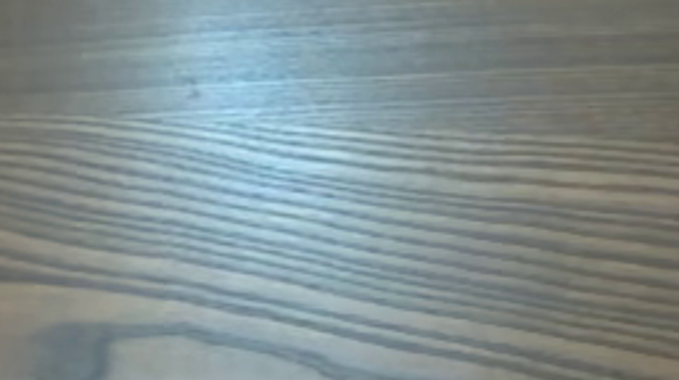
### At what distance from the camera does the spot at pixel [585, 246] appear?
38.5 cm

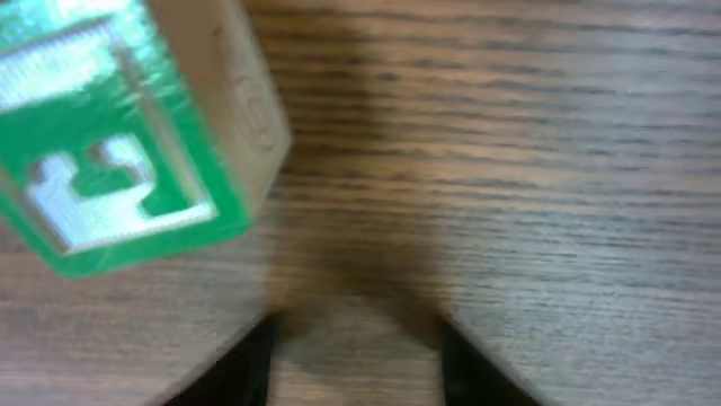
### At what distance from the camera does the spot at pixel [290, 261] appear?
8.4 cm

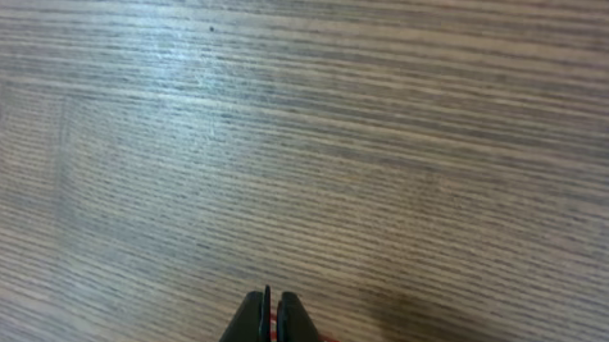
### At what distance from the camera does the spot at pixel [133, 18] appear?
14.3 cm

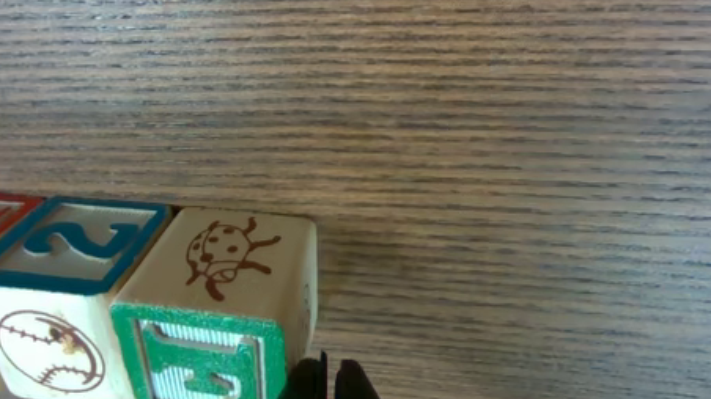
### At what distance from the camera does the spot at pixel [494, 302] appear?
11.0 cm

